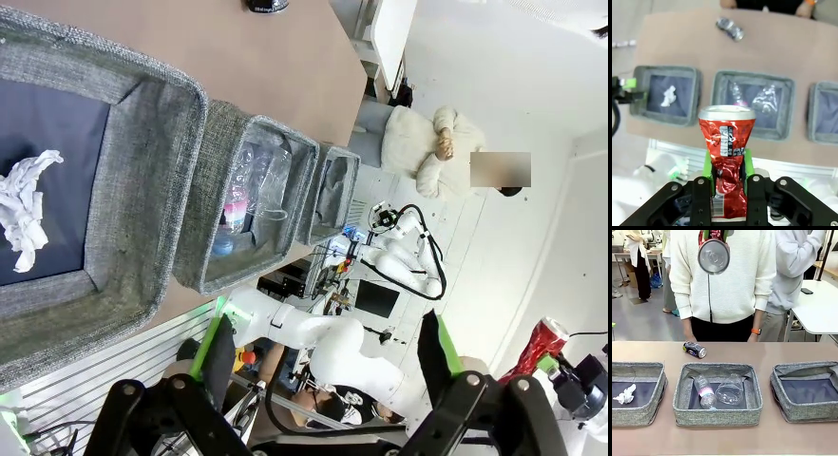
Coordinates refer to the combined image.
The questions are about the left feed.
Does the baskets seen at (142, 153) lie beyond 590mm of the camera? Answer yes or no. no
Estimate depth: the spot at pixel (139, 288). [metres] 0.306m
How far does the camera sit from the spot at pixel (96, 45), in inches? 5.8in
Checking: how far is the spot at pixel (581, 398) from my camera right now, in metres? 0.309m
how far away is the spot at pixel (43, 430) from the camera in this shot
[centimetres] 39.2cm
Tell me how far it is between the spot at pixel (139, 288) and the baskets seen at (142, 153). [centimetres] 12.9cm
